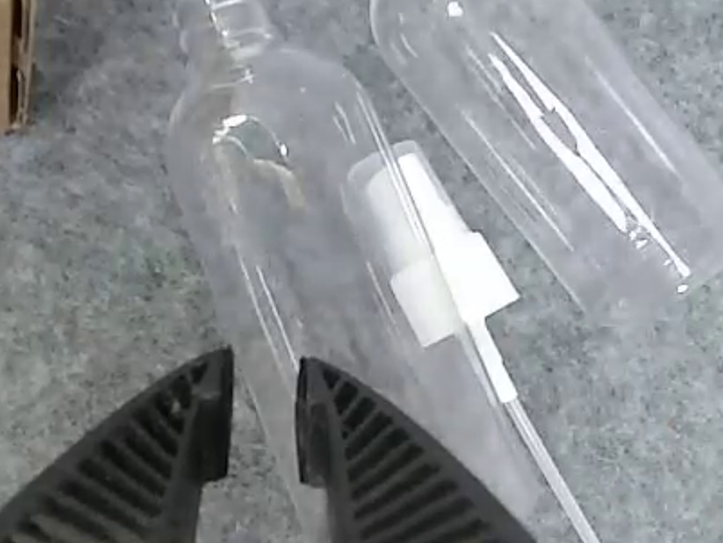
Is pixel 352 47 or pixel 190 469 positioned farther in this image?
pixel 352 47

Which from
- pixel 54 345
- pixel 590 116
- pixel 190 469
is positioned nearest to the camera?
pixel 190 469

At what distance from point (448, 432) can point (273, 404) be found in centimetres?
3.7

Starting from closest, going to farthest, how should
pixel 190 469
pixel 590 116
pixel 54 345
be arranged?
pixel 190 469 → pixel 54 345 → pixel 590 116

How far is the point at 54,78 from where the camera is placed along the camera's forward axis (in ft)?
0.54

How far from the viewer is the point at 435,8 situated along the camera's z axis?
7.95 inches

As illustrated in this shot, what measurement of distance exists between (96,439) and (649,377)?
0.448 ft

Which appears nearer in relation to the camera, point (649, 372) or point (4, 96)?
point (4, 96)

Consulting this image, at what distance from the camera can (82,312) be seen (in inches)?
6.10

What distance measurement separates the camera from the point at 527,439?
0.18m

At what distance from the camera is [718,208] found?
0.709 feet

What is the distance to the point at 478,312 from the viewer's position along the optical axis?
182 millimetres

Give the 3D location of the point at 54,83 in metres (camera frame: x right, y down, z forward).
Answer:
(-0.063, -0.039, 0.164)

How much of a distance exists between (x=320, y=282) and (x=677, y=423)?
0.10 m

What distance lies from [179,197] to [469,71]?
0.264 feet

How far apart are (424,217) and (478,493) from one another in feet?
0.28

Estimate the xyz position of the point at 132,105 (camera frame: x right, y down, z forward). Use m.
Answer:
(-0.048, -0.035, 0.169)

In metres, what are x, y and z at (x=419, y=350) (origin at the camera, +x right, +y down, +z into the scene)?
(0.012, 0.016, 0.167)

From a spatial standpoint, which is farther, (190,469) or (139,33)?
(139,33)

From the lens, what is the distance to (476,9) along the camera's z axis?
0.675 feet

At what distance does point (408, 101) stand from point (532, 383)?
0.07 metres

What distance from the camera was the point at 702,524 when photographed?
0.19 metres

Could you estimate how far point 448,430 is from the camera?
167 mm
